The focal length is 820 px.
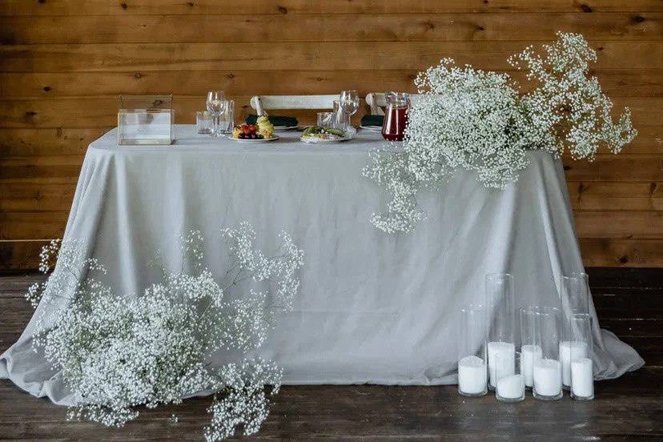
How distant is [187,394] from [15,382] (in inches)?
21.4

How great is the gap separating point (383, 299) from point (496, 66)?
1699 millimetres

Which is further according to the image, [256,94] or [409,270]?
[256,94]

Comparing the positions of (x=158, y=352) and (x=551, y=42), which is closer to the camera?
(x=158, y=352)

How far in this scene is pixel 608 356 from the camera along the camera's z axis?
104 inches

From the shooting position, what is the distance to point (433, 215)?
2557 millimetres

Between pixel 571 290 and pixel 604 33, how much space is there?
1819mm

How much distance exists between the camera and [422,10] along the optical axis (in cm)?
383

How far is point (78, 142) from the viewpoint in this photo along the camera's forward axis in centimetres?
392

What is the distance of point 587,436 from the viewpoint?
7.18 feet

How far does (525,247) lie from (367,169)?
1.83 ft

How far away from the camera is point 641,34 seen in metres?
3.83

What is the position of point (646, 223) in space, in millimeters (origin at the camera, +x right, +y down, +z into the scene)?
(1510, 13, 3951)

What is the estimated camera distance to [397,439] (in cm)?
219

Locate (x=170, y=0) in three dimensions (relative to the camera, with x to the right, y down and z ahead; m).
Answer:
(-0.74, -1.02, 3.82)

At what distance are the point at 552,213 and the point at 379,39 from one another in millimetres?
1602

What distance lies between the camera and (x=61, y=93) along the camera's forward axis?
3883 mm

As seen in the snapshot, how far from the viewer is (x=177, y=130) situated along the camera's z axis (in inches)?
118

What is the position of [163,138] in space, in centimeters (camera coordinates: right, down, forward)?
(-53, -26, 260)

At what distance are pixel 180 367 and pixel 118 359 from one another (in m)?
0.18

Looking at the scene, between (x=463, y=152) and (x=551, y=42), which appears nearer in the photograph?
(x=463, y=152)
